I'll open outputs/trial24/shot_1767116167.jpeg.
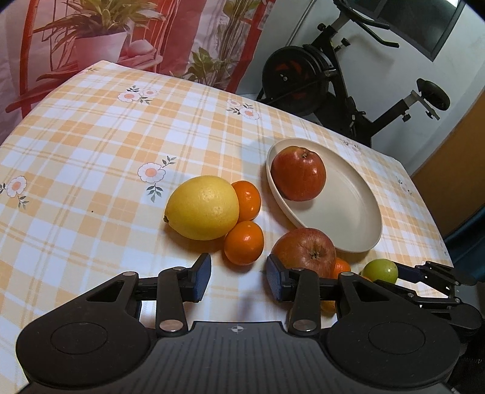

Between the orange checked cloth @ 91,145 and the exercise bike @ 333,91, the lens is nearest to the orange checked cloth.
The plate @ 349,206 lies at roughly 31.7 centimeters from the camera.
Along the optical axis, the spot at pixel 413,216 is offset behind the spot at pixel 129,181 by 17.6 centimeters.
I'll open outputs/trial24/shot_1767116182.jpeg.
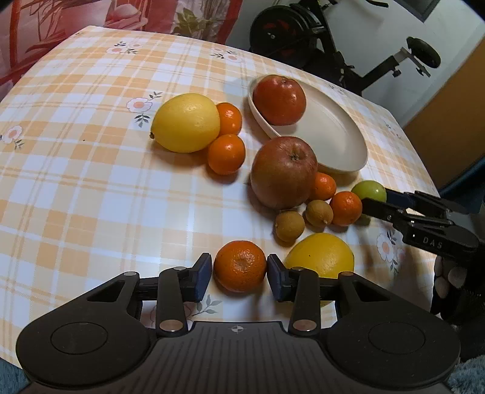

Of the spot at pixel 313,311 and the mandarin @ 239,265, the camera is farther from the mandarin @ 239,265.
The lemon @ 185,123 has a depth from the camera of 17.8 centimeters.
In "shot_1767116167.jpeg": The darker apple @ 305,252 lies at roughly 17.3 centimeters from the camera.
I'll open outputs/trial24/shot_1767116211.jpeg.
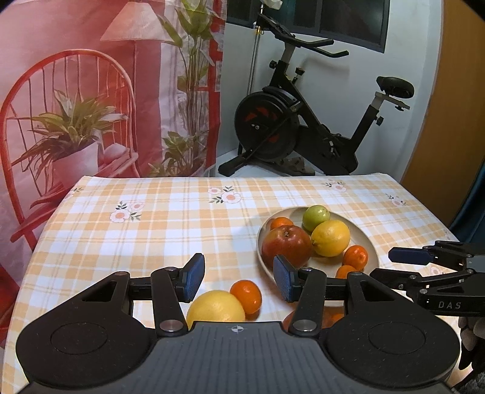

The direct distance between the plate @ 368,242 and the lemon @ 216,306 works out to 26.9 centimeters.
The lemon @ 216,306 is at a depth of 20.5 centimeters.
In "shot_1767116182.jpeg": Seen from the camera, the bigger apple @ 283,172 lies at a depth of 17.6 centimeters.
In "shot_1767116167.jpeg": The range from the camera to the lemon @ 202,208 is 17.5 centimeters.
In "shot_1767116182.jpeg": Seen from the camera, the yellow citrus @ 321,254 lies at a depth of 15.0 centimeters.
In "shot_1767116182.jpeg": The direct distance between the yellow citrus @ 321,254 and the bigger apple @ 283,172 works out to 7.0 centimeters.
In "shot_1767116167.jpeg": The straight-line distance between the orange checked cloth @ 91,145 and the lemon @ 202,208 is 17.6 centimeters.
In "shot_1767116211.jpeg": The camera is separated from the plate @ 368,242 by 32.7 centimeters.
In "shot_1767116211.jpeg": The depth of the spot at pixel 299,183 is 50.5 centimeters.
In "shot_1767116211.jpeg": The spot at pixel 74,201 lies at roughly 38.0 centimeters from the camera.
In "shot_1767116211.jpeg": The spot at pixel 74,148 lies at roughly 43.0 centimeters from the camera.
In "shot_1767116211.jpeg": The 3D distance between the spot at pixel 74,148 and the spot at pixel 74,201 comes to 14.9 centimeters.
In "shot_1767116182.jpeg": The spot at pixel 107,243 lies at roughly 15.3 centimeters from the camera.
